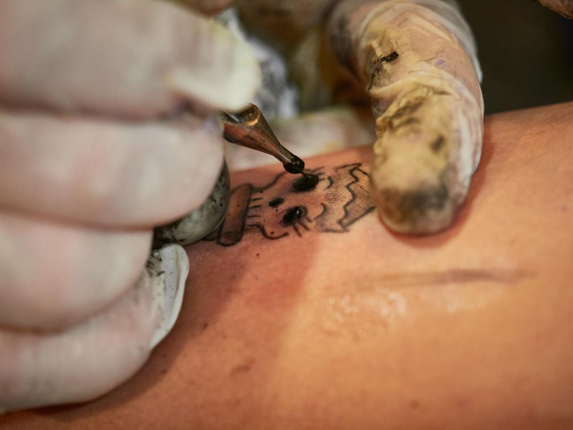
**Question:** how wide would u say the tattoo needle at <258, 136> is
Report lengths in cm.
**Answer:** around 0.6 centimeters

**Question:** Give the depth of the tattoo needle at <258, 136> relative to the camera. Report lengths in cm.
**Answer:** around 13.9 centimeters

